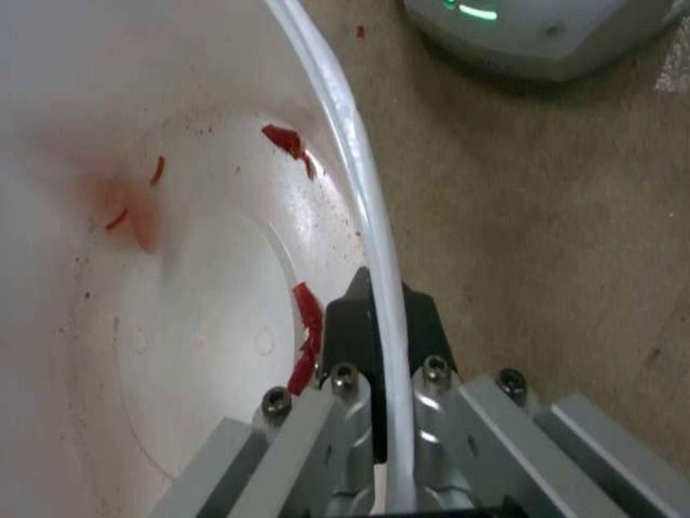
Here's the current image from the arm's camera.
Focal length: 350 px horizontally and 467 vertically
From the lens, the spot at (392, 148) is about 31 in away.
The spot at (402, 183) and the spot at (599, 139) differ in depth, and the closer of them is the spot at (599, 139).
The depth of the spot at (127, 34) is 7 in.
